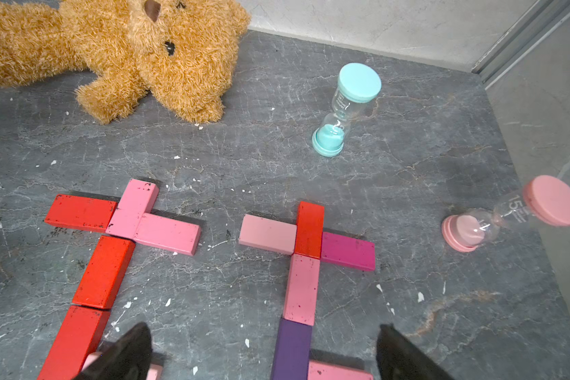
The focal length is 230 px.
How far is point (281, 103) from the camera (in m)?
0.338
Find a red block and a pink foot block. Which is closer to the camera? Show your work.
Red block: pixel (103, 275), depth ~ 21.4 cm
Pink foot block: pixel (266, 234), depth ~ 24.6 cm
Comparison: 21.4 < 24.6
Closer: red block
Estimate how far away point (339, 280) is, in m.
0.251
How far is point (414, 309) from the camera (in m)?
0.249
